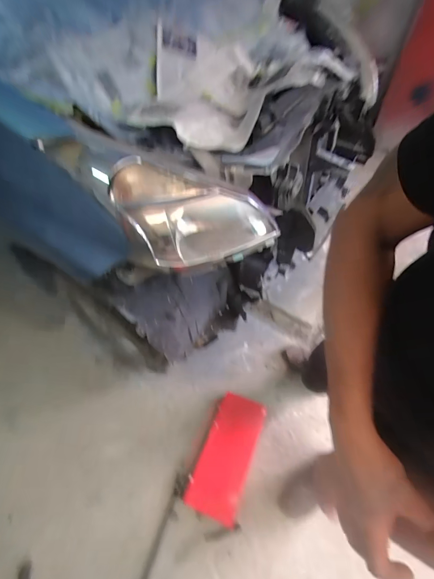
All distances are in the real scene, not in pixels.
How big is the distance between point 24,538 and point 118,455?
0.363 meters

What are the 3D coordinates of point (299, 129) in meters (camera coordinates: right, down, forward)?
(0.226, -0.442, 0.815)

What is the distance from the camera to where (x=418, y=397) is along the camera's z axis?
41.1 centimetres

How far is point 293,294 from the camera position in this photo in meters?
1.710

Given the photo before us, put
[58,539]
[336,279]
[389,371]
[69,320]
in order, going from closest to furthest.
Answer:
[336,279] < [389,371] < [58,539] < [69,320]

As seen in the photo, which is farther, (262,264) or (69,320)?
(69,320)

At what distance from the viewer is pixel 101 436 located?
124.5 centimetres

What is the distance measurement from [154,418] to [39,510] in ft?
1.591

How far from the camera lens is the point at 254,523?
1.050m

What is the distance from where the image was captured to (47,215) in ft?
2.230

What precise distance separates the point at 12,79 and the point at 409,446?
1.060m

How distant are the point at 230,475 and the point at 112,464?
0.458 meters

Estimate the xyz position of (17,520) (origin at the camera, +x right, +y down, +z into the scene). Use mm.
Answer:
(-699, 808, 1066)

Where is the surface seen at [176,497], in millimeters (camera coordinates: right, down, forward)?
(-146, 748, 1090)

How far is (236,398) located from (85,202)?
0.944 m

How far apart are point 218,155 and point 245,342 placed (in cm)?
92.1

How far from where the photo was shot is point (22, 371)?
1.404m

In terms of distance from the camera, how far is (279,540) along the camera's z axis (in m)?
1.024

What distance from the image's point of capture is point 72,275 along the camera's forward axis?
2.583 ft

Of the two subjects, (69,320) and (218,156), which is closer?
(218,156)

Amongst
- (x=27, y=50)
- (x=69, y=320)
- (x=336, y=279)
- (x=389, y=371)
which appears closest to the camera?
(x=336, y=279)

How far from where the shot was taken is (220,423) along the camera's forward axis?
1187 mm

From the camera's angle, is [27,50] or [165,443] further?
[165,443]
